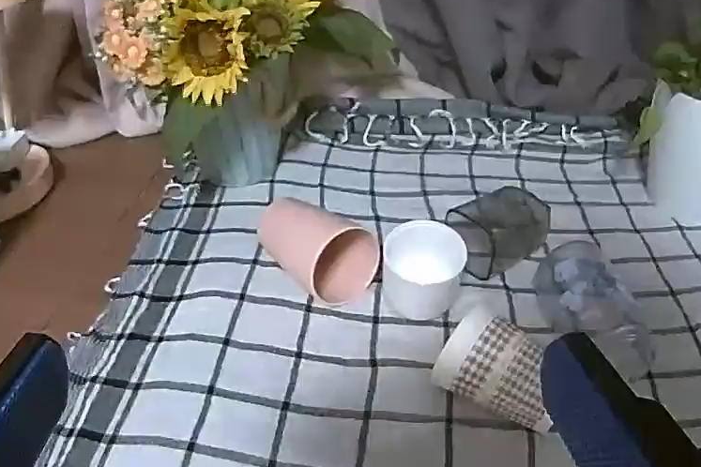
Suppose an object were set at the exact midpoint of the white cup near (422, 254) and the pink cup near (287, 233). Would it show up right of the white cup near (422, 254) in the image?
no
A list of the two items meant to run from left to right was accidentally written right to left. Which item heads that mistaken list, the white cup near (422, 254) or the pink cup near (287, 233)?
the white cup
